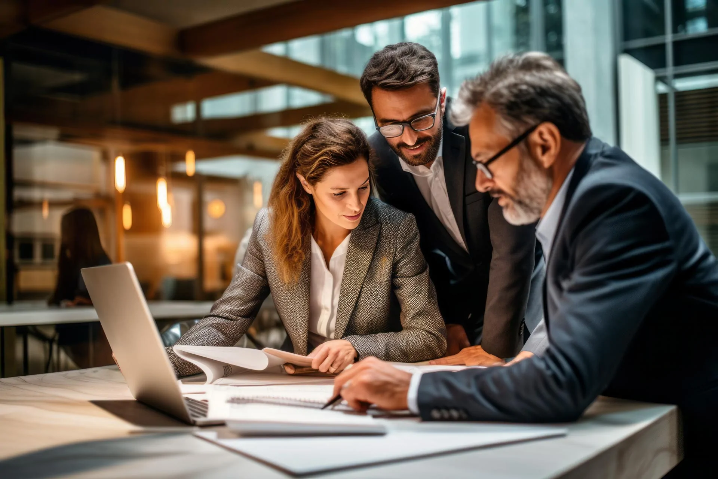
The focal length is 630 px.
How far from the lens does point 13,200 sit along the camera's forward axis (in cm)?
636

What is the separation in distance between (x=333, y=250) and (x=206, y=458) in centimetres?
123

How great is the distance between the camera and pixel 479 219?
2119mm

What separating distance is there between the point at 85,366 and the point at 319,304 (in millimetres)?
2469

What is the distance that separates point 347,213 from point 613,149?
0.87m

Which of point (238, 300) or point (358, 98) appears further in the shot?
point (358, 98)

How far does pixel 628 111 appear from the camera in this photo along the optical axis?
10.0 metres

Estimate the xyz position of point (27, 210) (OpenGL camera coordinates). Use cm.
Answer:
(-341, 29, -649)

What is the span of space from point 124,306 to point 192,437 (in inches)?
11.9

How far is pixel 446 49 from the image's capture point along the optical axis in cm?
1202

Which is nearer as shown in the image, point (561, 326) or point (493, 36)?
point (561, 326)

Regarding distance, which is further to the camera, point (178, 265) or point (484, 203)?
point (178, 265)

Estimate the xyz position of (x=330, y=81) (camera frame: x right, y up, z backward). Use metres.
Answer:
(-0.41, 2.24, -8.95)

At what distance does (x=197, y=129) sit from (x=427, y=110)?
7683 mm

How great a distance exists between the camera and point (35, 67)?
6602 mm

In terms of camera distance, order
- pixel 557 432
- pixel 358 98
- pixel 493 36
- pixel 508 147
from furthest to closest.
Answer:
pixel 493 36 → pixel 358 98 → pixel 508 147 → pixel 557 432

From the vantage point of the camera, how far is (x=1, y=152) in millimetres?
6164

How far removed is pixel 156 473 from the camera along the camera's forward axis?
2.83 ft

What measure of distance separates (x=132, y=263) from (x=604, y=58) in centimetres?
811

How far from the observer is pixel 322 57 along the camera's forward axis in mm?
11867

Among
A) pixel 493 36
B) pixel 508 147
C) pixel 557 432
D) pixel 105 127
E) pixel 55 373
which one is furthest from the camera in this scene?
pixel 493 36

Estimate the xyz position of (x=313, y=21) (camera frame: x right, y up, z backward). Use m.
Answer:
(-0.44, 2.10, -6.09)

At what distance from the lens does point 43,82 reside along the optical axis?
672 cm
